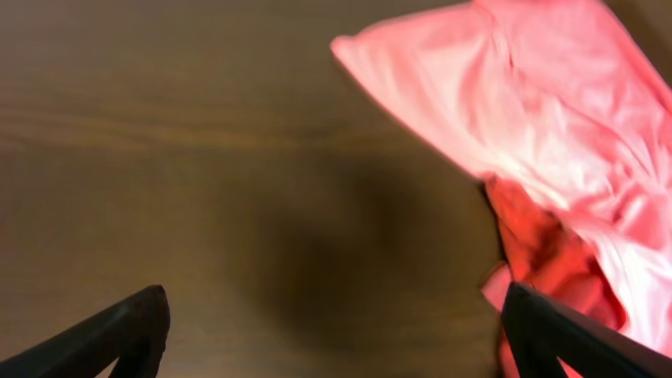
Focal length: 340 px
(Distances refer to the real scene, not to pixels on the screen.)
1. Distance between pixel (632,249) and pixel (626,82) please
About 28.4 centimetres.
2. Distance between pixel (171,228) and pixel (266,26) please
About 24.3 centimetres.
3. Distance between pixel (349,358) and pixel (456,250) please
About 12.1 centimetres.
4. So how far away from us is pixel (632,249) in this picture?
About 22.9 centimetres.
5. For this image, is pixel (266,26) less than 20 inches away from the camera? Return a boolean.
True
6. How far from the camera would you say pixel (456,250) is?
About 27.8 centimetres.
